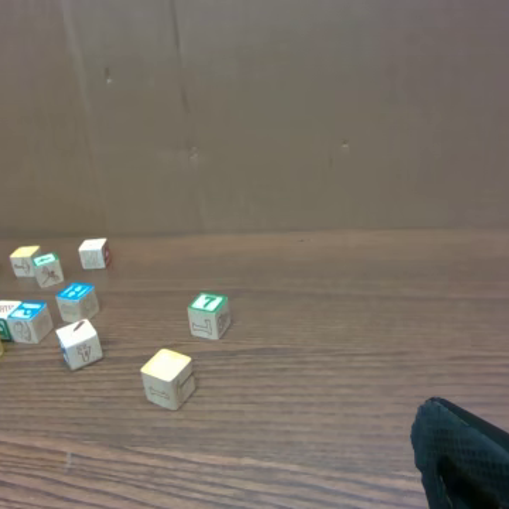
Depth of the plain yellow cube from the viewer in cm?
34.1
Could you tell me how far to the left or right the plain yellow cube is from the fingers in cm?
left 2.2
